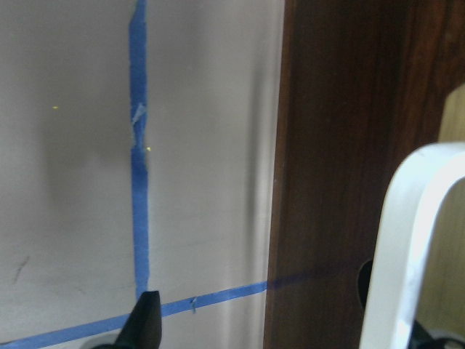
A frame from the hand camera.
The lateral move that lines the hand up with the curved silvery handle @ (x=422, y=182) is 56 millimetres to the right.
